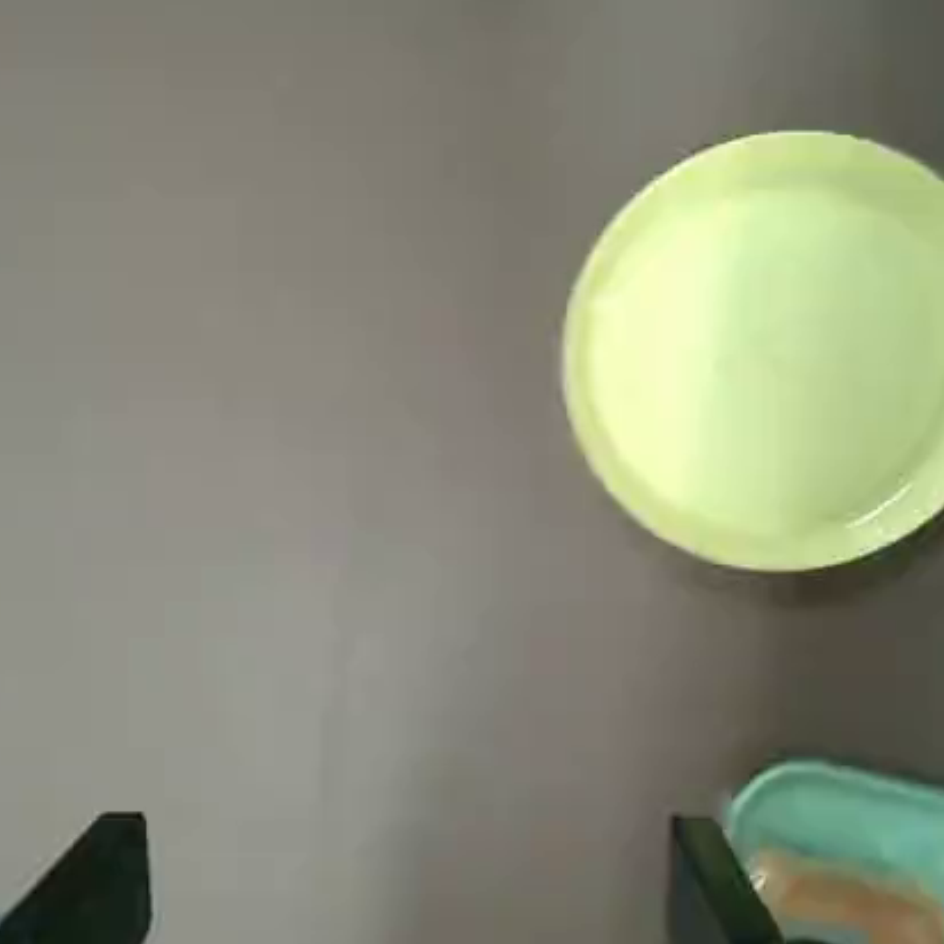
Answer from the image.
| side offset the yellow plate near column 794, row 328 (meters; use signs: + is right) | 0.150 |
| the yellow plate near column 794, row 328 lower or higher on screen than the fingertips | higher |
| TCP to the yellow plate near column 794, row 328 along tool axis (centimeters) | 25.1 |
